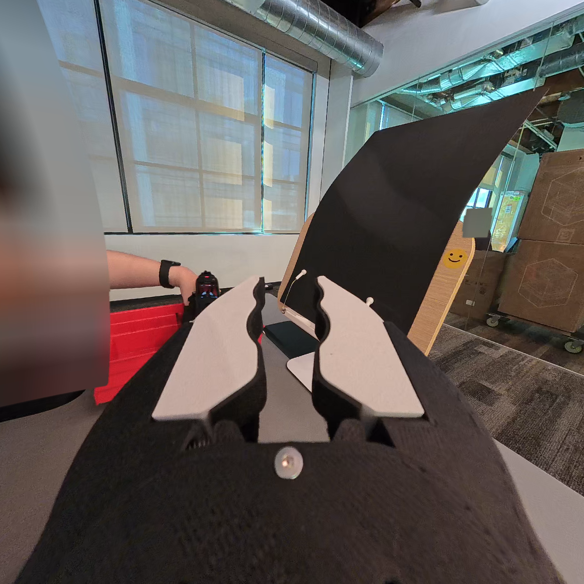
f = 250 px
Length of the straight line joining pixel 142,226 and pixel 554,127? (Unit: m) 7.26 m
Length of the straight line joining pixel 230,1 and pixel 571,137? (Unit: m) 6.49 m
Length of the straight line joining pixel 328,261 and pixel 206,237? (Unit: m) 2.81 m
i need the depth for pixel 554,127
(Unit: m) 4.62 m
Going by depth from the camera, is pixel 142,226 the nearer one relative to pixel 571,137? yes
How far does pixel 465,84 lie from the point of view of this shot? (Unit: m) 3.22 m
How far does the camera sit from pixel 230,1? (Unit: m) 2.00 m
